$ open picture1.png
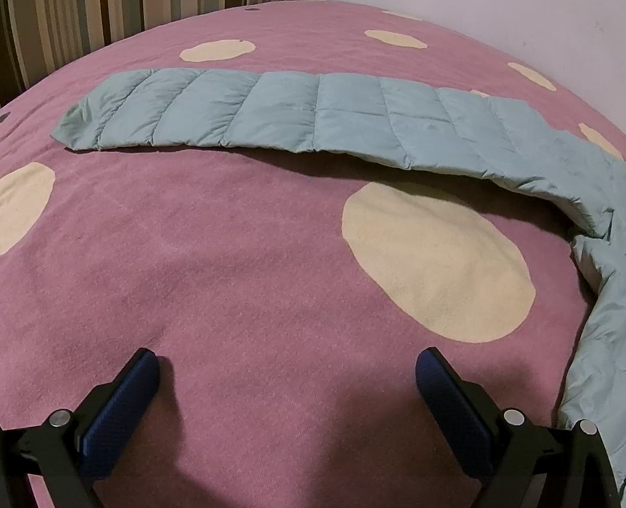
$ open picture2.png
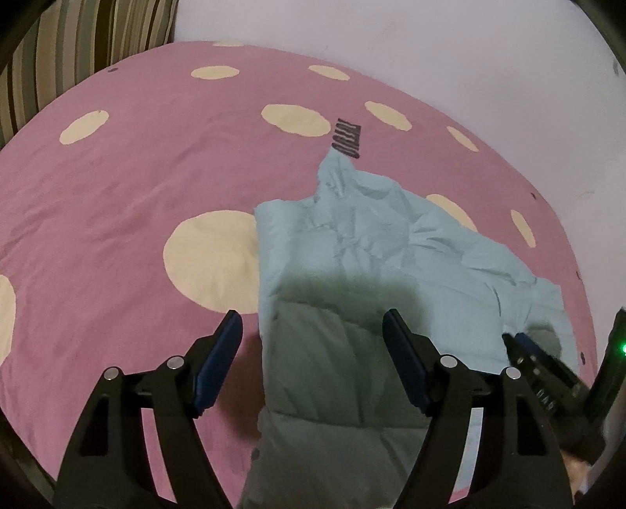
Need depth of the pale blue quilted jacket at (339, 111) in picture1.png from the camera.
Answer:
0.203m
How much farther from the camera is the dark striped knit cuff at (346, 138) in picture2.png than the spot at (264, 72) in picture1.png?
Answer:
0.091m
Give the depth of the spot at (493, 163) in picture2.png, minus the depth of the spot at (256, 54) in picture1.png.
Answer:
0.218m
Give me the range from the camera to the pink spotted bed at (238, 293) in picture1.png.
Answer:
0.120m
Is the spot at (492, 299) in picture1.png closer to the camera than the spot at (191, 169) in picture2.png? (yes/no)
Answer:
yes
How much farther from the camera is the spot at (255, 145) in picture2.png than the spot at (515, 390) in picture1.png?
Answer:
0.172m
